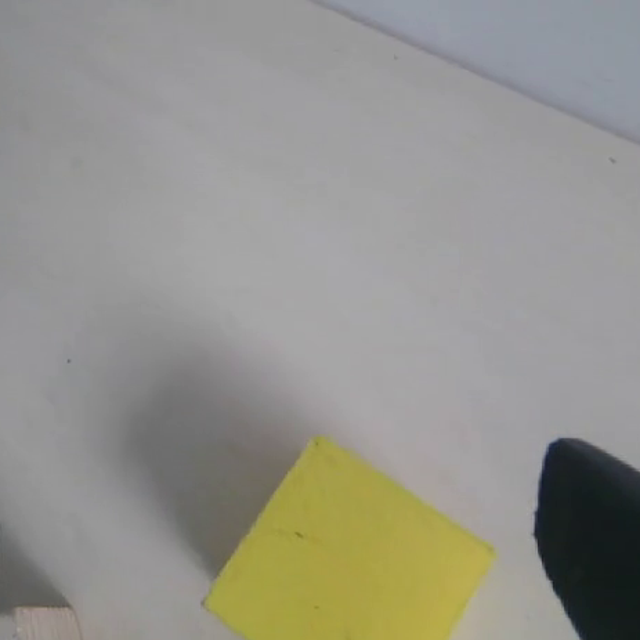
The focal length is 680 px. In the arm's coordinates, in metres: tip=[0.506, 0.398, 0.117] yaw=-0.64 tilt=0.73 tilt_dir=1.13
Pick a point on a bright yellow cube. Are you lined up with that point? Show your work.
Bright yellow cube: pixel (351, 572)
Going straight down, the gripper lands at: (308, 521)
Gap right in the image ≈ 0.012 m
Gap up in the image ≈ -0.013 m
Image right, in the arm's axes = (cos(yaw), sin(yaw)) = (cos(-0.64), sin(-0.64)) = (0.802, -0.597)
Image up, in the arm's axes = (-sin(yaw), cos(yaw)) = (0.597, 0.802)
Move = gap right × image right + gap up × image up = 0.012 × (0.802, -0.597) + (-0.013) × (0.597, 0.802) = (0.002, -0.018) m
Goal = tip + move = (0.506, 0.398) + (0.002, -0.018) = (0.508, 0.380) m
Distance to move = √(0.002² + (-0.018)²) = 0.018 m
Lined up (within 0.02 m)? 0.018 < 0.02, so yes
